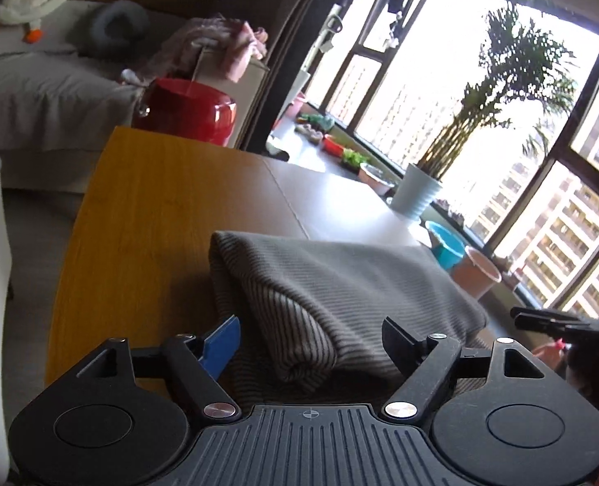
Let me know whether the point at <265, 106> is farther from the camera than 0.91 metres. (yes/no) Yes
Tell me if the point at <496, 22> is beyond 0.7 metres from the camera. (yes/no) Yes
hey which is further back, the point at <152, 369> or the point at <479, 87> point at <479, 87>
